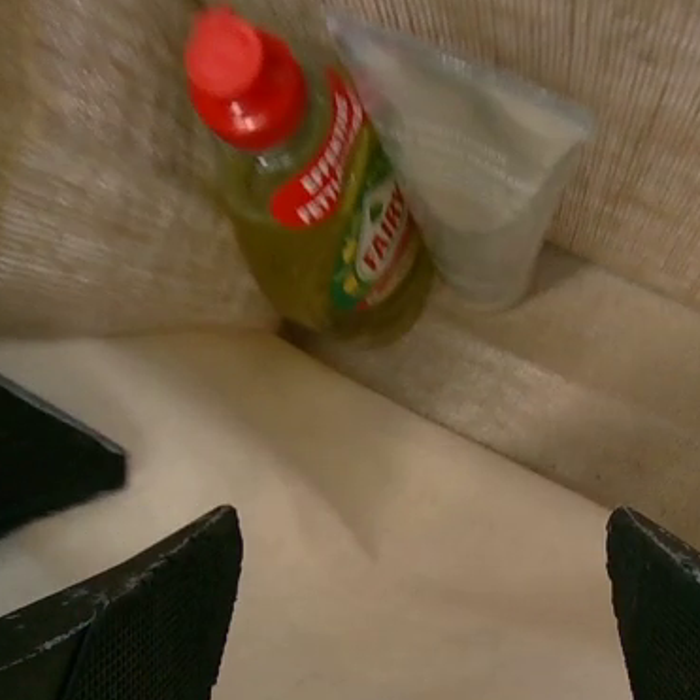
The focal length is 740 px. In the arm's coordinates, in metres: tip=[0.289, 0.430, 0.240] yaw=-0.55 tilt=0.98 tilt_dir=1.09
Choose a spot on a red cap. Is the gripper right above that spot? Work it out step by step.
Red cap: at (244, 82)
Where the gripper would land: (462, 511)
Gap right in the image ≈ -0.047 m
Gap up in the image ≈ 0.105 m
Image right, in the arm's axes = (cos(yaw), sin(yaw)) = (cos(-0.55), sin(-0.55)) = (0.853, -0.523)
Image up, in the arm's axes = (-sin(yaw), cos(yaw)) = (0.523, 0.853)
Move = gap right × image right + gap up × image up = -0.047 × (0.853, -0.523) + 0.105 × (0.523, 0.853) = (0.015, 0.114) m
Goal = tip + move = (0.289, 0.430) + (0.015, 0.114) = (0.304, 0.544) m
Length of the move = √(0.015² + 0.114²) = 0.115 m
Lined up (within 0.02 m)? 0.115 ≥ 0.02, so no
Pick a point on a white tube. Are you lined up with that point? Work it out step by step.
White tube: at (468, 161)
Where the gripper would land: (462, 511)
Gap right in the image ≈ 0.007 m
Gap up in the image ≈ 0.106 m
Image right, in the arm's axes = (cos(yaw), sin(yaw)) = (cos(-0.55), sin(-0.55)) = (0.853, -0.523)
Image up, in the arm's axes = (-sin(yaw), cos(yaw)) = (0.523, 0.853)
Move = gap right × image right + gap up × image up = 0.007 × (0.853, -0.523) + 0.106 × (0.523, 0.853) = (0.061, 0.087) m
Goal = tip + move = (0.289, 0.430) + (0.061, 0.087) = (0.350, 0.517) m
Length of the move = √(0.061² + 0.087²) = 0.106 m
Lined up (within 0.02 m)? 0.106 ≥ 0.02, so no
